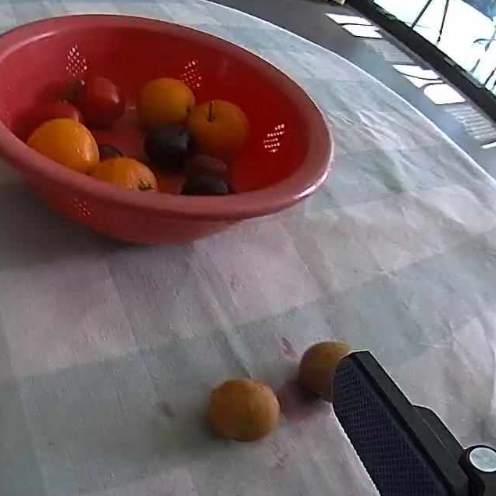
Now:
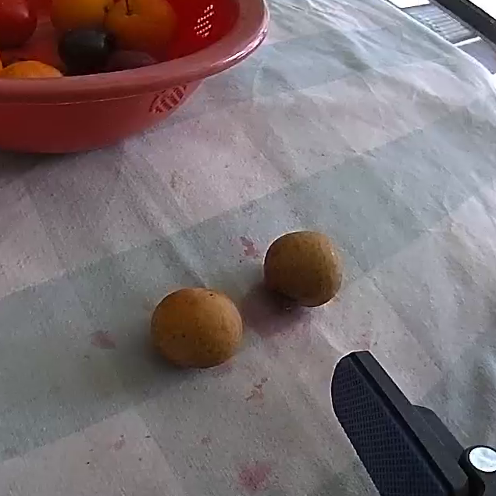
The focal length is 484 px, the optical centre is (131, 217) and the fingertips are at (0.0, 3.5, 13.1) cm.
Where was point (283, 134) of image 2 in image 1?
[325, 250]
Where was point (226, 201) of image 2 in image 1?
[273, 305]
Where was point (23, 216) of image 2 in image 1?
[105, 295]
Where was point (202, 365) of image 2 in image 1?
[242, 439]
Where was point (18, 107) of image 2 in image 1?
[121, 211]
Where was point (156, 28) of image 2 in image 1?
[232, 137]
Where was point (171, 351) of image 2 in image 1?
[222, 427]
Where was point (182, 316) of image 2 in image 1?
[236, 400]
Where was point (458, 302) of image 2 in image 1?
[448, 410]
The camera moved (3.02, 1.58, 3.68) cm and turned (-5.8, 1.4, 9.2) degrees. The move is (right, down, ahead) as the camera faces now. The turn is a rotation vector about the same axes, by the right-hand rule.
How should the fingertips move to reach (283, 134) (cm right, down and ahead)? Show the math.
Match in image 1: (325, 250)
Lens distortion: too large to triangulate
Depth ≈ 23.6 cm
Right of the camera ≈ 7.7 cm
Down from the camera ≈ -4.2 cm
From the fingertips = (right, down, depth) - fingertips = (7.7, -4.2, 23.6) - (0.0, 3.5, 13.1) = (7.7, -7.7, 10.5) cm
Between the fingers? no
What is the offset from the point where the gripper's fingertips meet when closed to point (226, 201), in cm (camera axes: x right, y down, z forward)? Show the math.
Match in image 1: (273, 305)
Lens distortion: too large to triangulate
Depth ≈ 20.4 cm
Right of the camera = (x - centre x) * depth / focal length = (226 - 131) * 20.4 / 484 = 4.0 cm
Down from the camera = (y - centre y) * depth / focal length = (201 - 217) * 20.4 / 484 = -0.7 cm
From the fingertips = (right, down, depth) - fingertips = (4.0, -0.7, 20.4) - (0.0, 3.5, 13.1) = (4.0, -4.2, 7.3) cm
Between the fingers? no
